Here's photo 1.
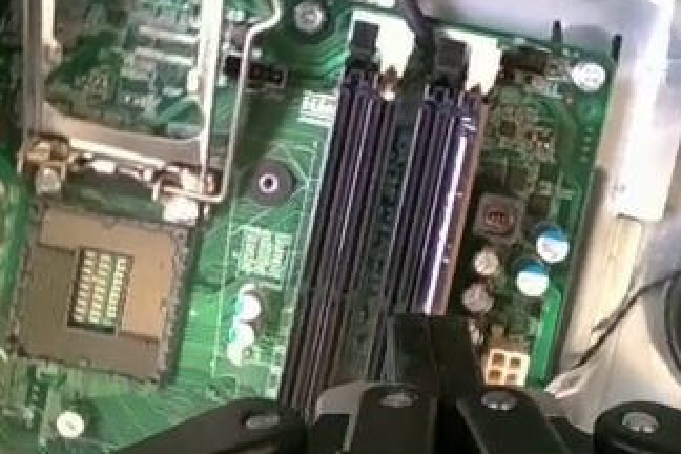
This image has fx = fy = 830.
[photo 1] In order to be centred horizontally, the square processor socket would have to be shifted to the right.
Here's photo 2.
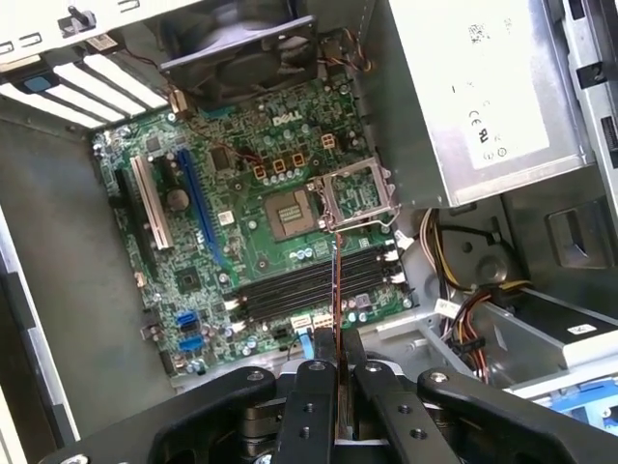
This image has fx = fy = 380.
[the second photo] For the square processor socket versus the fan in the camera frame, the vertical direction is down.
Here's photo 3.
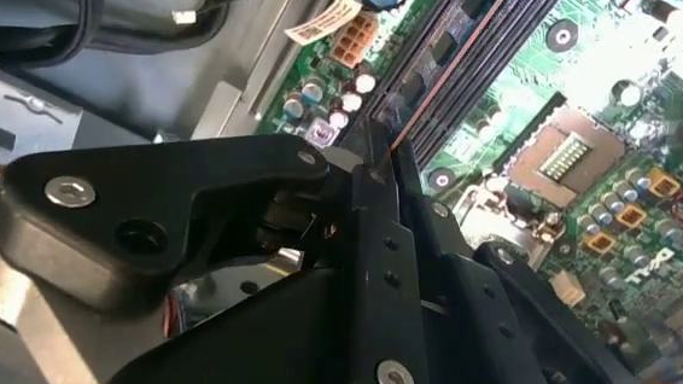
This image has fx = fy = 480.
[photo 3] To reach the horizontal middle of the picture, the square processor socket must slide left.
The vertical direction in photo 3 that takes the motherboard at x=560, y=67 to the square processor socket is down.
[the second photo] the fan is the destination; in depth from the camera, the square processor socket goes closer
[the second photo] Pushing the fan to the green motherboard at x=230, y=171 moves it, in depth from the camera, farther
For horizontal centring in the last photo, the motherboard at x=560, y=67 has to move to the left.
